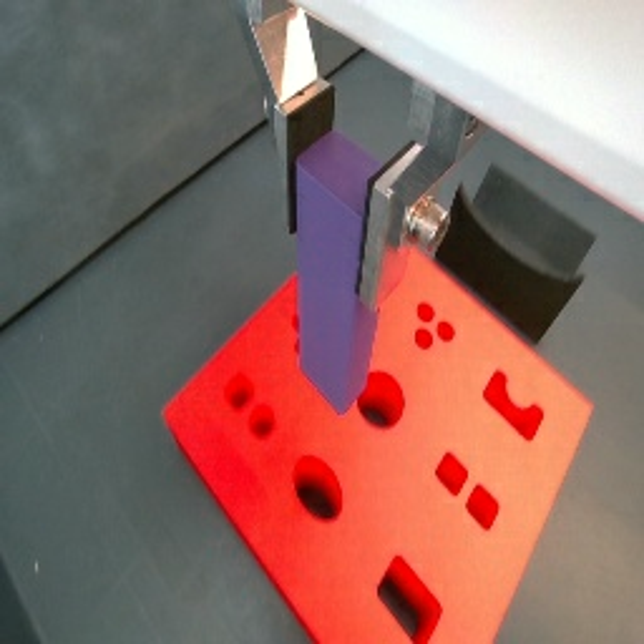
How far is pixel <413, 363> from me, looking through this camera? Around 30.1 centimeters.
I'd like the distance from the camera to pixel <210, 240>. Close to 40.9 centimeters.
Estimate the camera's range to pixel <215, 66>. It's roughly 44.6 centimeters from the lens.
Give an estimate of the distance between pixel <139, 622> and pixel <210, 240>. About 26.1 centimeters, straight-line.
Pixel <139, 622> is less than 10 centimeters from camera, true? no
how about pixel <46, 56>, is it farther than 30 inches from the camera no
